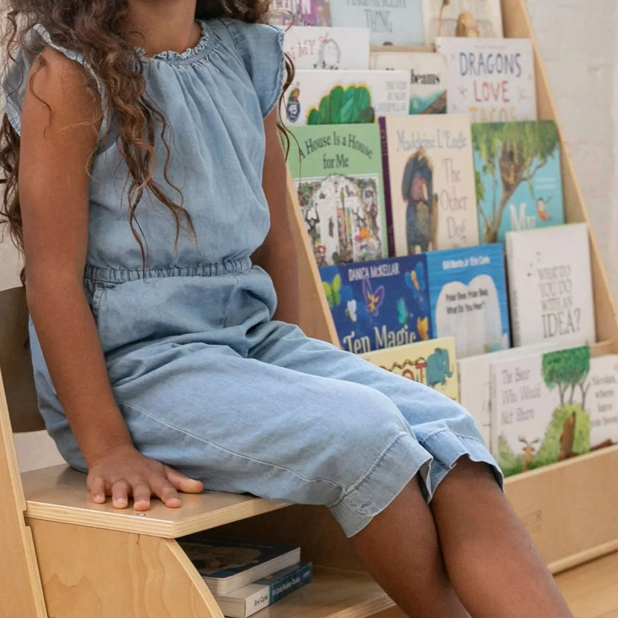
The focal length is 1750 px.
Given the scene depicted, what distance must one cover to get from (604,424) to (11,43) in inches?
53.3

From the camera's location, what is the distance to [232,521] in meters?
1.91

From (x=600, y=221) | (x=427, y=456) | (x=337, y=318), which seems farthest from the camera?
(x=600, y=221)

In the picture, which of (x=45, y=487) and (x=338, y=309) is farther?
(x=338, y=309)

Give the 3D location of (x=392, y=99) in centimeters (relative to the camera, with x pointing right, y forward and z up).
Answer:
(13, 263, 32)

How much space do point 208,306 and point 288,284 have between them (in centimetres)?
21

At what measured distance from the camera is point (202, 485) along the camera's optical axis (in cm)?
182

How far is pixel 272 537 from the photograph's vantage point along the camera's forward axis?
2068 millimetres

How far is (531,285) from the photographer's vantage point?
2.83 m

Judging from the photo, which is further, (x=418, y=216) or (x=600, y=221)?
(x=600, y=221)

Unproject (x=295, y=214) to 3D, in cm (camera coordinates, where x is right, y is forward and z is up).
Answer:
(-2, 235, 13)

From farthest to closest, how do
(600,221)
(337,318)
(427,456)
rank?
1. (600,221)
2. (337,318)
3. (427,456)

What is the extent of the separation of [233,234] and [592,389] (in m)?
1.10

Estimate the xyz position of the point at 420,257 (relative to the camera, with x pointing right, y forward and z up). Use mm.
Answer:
(166, 2614, 77)

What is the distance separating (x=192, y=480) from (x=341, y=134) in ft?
2.76

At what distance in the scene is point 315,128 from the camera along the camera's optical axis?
2.47 metres

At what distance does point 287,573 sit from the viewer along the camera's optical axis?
1.92 meters

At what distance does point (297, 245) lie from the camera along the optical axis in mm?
2385

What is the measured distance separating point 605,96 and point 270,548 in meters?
1.89

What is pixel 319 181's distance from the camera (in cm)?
247

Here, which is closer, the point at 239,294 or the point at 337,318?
the point at 239,294

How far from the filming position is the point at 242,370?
6.03ft

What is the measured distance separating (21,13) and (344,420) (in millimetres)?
575
